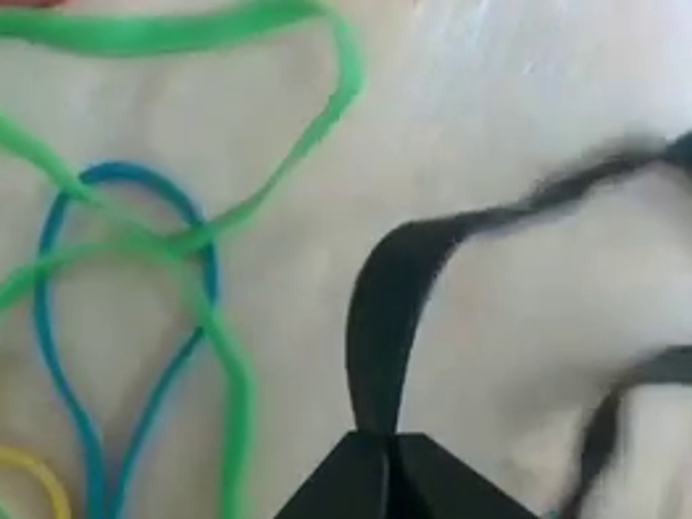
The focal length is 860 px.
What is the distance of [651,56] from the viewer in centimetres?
20.1

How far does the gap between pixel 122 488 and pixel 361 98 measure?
0.085 metres

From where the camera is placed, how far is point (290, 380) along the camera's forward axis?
151 mm

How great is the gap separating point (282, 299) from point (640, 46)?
0.351 ft

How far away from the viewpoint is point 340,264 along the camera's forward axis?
16.0cm

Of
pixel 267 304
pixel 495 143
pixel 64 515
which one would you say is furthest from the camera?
pixel 495 143

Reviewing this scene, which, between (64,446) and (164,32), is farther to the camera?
(164,32)

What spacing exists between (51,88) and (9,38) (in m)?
0.010

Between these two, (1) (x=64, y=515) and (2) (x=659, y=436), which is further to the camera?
(2) (x=659, y=436)

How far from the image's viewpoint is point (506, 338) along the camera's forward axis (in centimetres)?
17.1

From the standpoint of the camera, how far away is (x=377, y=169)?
0.167 metres

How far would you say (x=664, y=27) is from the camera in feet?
0.673

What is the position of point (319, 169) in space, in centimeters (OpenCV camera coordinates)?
(-0.5, -1.6, 16.2)

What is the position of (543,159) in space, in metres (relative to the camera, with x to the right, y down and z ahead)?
(0.041, -0.021, 0.183)

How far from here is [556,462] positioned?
0.170 m

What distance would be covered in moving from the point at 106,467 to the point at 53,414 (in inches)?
0.47

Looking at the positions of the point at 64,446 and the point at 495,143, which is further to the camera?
the point at 495,143

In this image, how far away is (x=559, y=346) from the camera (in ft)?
0.577

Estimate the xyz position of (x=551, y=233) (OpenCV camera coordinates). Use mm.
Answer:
(42, -5, 181)

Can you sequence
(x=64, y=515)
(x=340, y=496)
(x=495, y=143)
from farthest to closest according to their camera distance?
(x=495, y=143), (x=64, y=515), (x=340, y=496)

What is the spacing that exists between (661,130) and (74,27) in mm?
128

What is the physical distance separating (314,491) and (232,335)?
0.067 m

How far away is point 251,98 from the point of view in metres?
0.159
